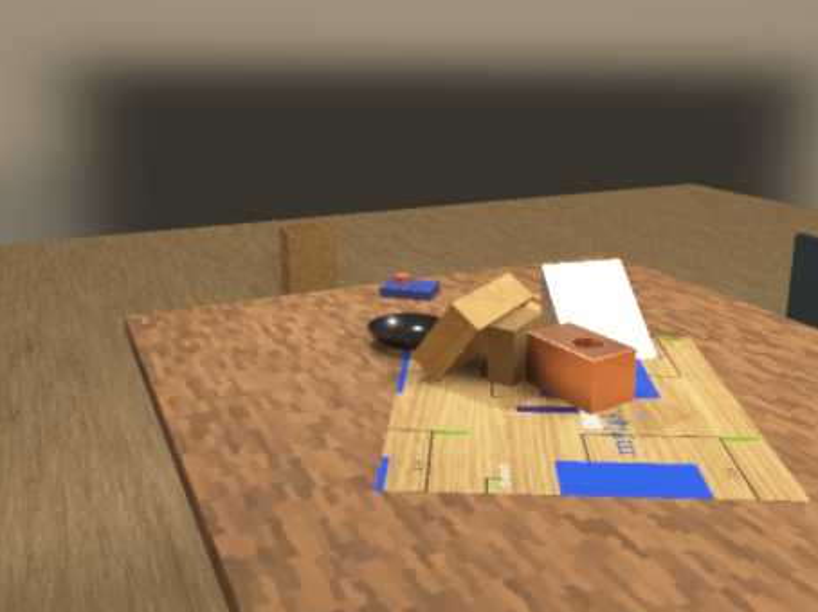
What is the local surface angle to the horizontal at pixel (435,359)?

90°

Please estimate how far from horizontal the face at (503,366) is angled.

90°

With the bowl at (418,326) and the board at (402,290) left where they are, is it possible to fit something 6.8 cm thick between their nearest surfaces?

yes

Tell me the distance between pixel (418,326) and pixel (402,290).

16.7 cm

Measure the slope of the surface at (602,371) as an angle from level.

90°

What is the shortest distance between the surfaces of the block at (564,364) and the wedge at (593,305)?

1.8 cm

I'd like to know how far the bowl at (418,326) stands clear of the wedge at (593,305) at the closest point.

13.3 cm

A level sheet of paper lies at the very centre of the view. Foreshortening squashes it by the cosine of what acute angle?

72°

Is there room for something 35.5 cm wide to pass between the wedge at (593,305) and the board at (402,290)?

no

